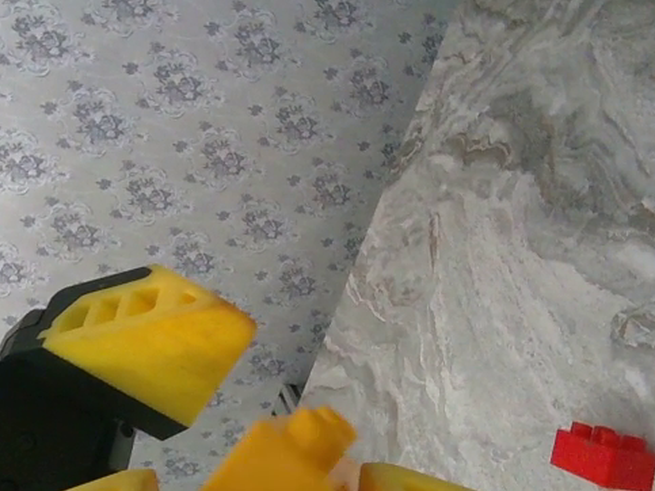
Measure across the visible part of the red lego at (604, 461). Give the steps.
Actual size ≈ 2.7 cm
Endpoints: (597, 483), (614, 430)
Size in pixels = √((614 − 597)² + (483 − 430)²) = 56 px
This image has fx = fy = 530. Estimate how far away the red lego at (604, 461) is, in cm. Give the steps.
Distance from the camera = focal length × actual size / size in pixels = 530 × 2.7 / 56 = 25.6 cm
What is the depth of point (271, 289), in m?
0.63
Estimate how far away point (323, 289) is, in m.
0.65
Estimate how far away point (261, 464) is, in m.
0.09
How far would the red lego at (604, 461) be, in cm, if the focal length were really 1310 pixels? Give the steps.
Distance from the camera = focal length × actual size / size in pixels = 1310 × 2.7 / 56 = 63.2 cm
